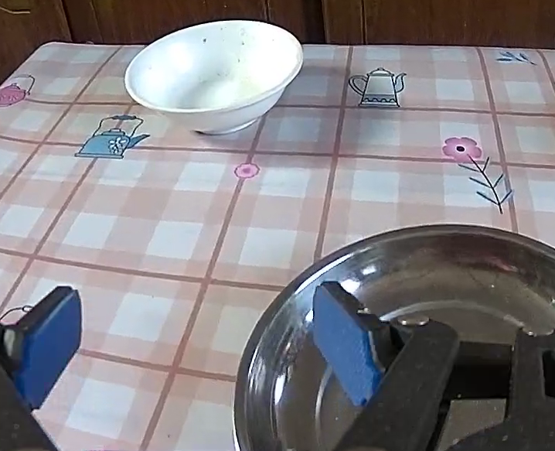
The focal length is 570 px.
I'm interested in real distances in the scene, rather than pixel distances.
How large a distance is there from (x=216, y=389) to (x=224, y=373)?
0.011 m

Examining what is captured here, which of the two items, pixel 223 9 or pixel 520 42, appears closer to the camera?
pixel 520 42

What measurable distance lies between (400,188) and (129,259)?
0.200 m

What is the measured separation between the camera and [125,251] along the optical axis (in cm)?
39.8

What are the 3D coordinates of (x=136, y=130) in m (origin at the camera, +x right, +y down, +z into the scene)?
(-0.127, -0.086, 0.507)

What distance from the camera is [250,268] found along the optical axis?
0.378 metres

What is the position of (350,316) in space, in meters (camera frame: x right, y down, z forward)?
(0.014, 0.018, 0.111)

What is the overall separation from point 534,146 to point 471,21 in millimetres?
317

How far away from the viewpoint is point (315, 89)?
0.525 meters

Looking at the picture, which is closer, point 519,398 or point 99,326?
point 519,398

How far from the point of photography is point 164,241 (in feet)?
1.318

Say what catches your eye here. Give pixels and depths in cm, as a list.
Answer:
- checked worktop (161, 234): 40.7 cm
- white bowl (216, 75): 53.3 cm
- steel plate (486, 295): 32.4 cm

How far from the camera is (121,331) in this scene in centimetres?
34.8

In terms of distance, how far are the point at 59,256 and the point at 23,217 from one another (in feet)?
0.203

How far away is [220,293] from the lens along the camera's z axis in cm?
36.5

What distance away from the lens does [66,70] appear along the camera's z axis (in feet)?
1.990

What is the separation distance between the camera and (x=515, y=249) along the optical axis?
12.75 inches

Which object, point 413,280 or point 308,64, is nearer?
point 413,280
